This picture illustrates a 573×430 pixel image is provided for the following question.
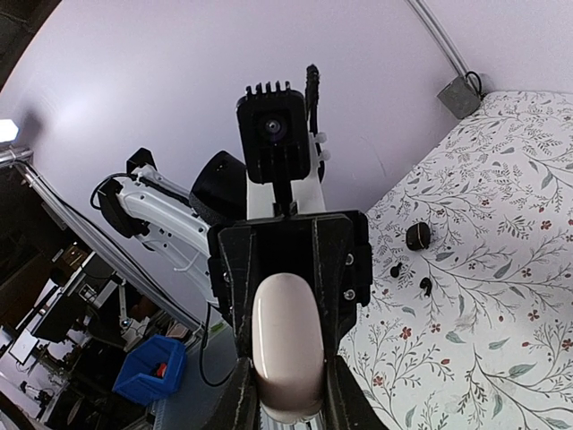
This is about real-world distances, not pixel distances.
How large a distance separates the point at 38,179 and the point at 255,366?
0.858 m

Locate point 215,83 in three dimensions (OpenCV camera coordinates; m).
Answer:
(-0.164, -0.292, 0.637)

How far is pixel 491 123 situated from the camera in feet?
1.832

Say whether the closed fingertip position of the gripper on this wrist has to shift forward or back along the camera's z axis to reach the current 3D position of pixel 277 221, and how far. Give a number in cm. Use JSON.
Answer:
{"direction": "forward", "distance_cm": 8.1}

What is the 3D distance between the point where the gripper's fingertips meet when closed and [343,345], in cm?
40.0

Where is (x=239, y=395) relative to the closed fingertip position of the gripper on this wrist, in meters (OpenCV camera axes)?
(-0.014, -0.005, -0.024)

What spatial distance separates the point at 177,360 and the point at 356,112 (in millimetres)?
797

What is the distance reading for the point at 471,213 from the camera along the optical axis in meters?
0.443

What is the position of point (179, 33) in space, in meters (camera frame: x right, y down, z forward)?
(-0.247, -0.409, 0.585)

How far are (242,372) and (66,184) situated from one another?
81.4cm

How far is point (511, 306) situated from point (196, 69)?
0.725 meters

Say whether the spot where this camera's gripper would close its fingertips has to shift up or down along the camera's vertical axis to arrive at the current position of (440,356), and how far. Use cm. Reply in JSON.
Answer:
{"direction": "down", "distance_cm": 12.3}

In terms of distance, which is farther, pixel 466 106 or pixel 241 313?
pixel 466 106

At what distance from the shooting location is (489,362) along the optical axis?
0.853ft

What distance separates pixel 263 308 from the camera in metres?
0.093

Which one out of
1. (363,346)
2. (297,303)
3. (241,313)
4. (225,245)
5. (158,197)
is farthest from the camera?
(363,346)

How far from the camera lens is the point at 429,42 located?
659mm

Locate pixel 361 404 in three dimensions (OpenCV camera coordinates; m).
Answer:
(0.018, 0.047, 0.064)

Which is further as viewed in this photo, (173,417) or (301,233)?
(173,417)

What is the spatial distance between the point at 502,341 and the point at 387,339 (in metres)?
0.169

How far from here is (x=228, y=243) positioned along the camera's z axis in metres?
0.160

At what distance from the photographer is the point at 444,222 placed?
482 millimetres

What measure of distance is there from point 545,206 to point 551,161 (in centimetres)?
10.2

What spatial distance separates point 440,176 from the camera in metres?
0.578

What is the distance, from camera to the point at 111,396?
102.66 inches

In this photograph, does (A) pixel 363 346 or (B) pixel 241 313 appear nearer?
(B) pixel 241 313

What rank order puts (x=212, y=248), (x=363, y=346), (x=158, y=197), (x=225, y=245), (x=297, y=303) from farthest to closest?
(x=363, y=346), (x=158, y=197), (x=212, y=248), (x=225, y=245), (x=297, y=303)
